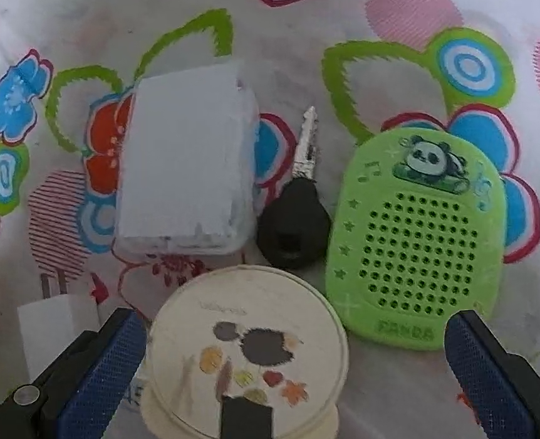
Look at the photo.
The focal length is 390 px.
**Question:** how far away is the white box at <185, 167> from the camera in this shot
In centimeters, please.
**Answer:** 15.0 cm.

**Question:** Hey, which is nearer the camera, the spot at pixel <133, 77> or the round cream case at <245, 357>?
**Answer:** The round cream case at <245, 357>.

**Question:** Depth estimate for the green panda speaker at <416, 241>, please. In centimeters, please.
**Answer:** 14.4 cm.

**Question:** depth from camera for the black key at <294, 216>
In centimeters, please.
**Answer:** 16.1 cm.

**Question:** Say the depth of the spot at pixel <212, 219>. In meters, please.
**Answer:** 0.143 m.

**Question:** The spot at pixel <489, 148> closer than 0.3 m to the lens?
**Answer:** Yep.

